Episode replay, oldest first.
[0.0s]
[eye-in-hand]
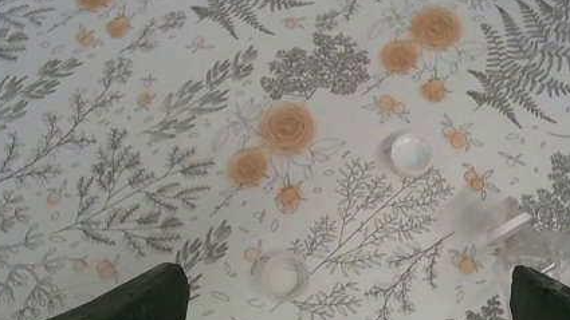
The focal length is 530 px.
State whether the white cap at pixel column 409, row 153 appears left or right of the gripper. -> Right.
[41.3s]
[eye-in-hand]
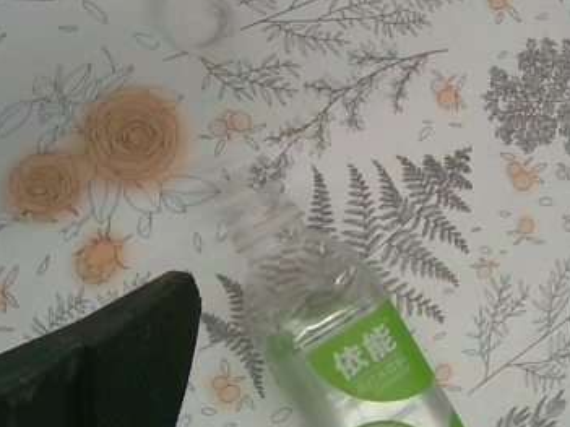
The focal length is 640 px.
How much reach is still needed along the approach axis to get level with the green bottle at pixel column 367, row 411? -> Roughly 1.9 cm.
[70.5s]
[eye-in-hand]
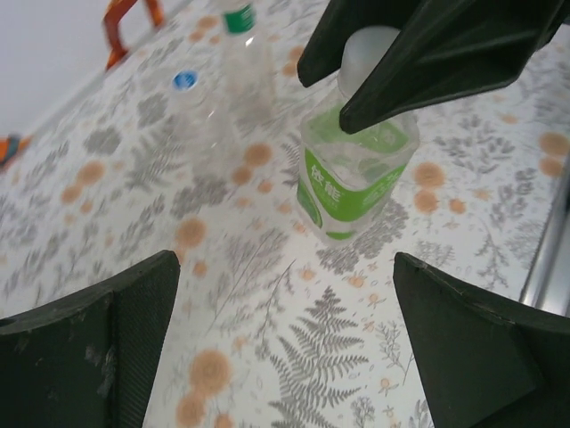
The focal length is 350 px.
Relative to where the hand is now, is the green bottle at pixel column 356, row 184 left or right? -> Right.
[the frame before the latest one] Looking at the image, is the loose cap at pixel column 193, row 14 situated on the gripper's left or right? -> Left.
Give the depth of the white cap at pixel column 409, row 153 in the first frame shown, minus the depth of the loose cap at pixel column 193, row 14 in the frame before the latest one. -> 9.1 cm.
